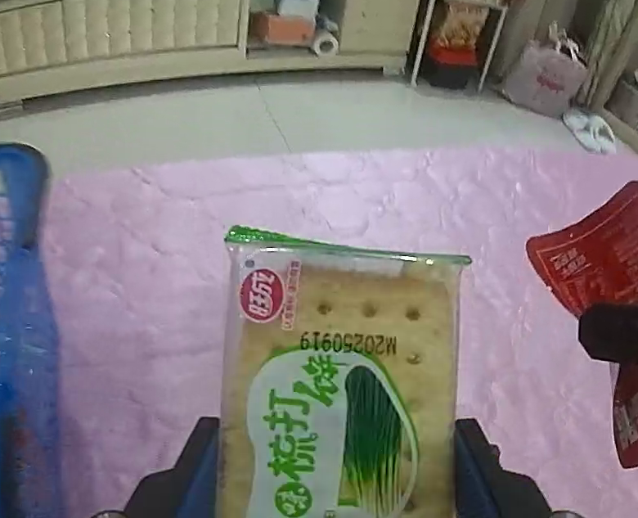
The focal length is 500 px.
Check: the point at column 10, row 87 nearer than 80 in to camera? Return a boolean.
true
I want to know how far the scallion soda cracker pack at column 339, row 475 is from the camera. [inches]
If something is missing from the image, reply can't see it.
4.2 in
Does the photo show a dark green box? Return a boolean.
false
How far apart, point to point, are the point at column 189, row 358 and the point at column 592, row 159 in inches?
22.1 in
